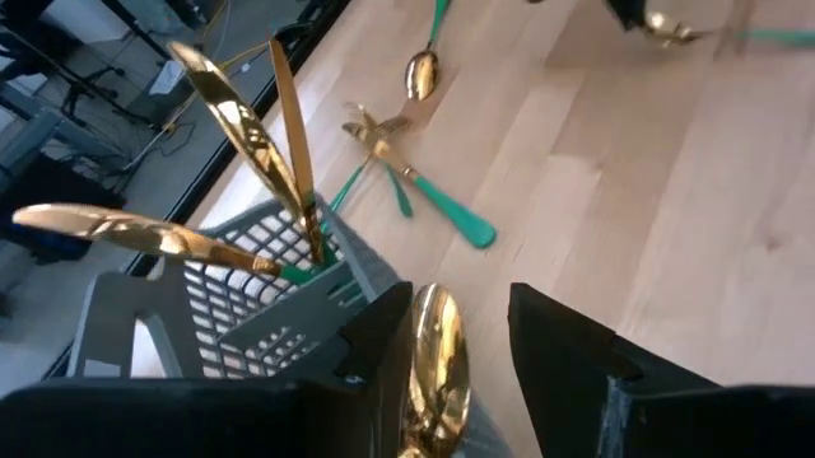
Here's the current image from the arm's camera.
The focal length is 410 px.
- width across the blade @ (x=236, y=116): 1.9cm
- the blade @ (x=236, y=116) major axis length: 10.8cm
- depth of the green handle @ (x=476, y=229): 34.2cm
